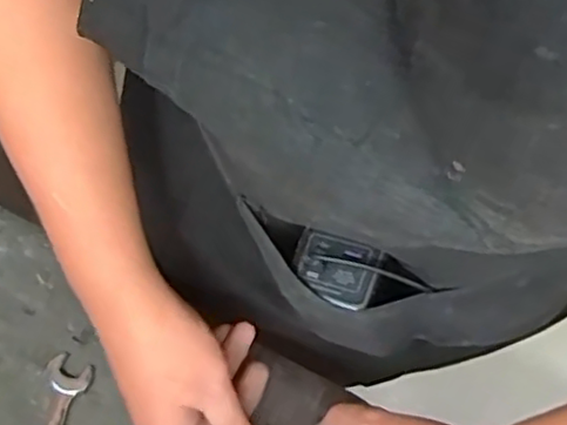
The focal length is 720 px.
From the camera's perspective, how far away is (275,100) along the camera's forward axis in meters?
0.250

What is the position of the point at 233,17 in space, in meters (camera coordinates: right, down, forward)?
(-0.017, -0.061, 0.227)

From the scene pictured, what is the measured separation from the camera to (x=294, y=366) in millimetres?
534

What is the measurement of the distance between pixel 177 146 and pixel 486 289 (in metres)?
0.234

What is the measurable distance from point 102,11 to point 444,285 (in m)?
0.265

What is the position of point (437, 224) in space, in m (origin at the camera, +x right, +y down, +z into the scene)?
(0.053, 0.005, 0.268)

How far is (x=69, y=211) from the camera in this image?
1.302ft

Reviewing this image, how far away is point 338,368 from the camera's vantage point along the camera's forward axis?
2.242ft

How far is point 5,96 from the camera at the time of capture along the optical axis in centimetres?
36.4

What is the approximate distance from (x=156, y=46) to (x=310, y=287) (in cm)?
21.8

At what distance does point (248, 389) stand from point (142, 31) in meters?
0.317

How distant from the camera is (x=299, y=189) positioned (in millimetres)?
283

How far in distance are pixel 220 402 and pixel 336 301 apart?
9.6 cm

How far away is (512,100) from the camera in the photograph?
0.172 meters

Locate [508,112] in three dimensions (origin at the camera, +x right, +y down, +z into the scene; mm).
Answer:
(50, -23, 177)

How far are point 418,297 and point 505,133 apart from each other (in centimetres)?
24.3

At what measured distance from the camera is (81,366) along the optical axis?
509 mm

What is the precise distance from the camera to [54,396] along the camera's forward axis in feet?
1.648
